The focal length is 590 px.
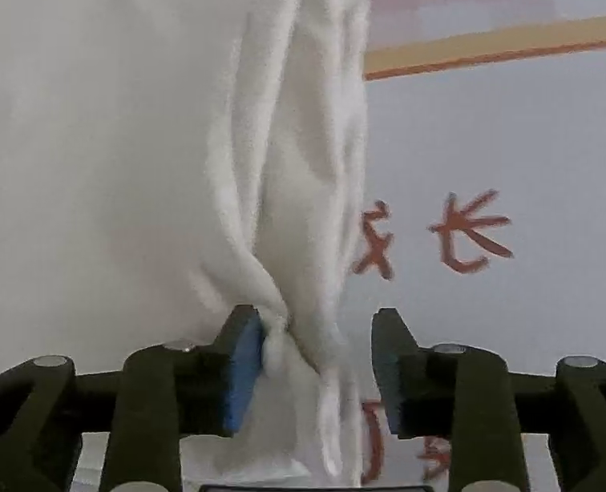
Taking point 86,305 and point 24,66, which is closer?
point 86,305

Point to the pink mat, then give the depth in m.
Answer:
(575, 160), 0.173 m

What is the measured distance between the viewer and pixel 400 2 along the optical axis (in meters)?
0.216

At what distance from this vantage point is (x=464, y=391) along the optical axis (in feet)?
0.267

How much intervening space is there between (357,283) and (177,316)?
5.8 centimetres

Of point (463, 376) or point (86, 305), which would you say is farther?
point (86, 305)

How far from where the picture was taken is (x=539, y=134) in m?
0.180

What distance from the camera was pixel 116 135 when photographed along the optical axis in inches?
6.91

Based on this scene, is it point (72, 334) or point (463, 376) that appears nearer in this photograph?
point (463, 376)

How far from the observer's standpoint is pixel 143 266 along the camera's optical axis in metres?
0.160

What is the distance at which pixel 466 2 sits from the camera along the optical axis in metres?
0.206

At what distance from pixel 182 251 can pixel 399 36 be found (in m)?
0.118

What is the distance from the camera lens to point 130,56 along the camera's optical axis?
18.5 cm

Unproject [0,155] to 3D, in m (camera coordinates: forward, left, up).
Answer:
(0.191, 0.107, 0.030)

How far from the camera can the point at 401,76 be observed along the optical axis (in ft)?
0.670

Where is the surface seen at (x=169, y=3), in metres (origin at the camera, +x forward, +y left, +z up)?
(0.186, 0.046, 0.081)

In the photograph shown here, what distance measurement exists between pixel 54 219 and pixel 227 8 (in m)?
0.086

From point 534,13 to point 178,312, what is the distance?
0.161 meters
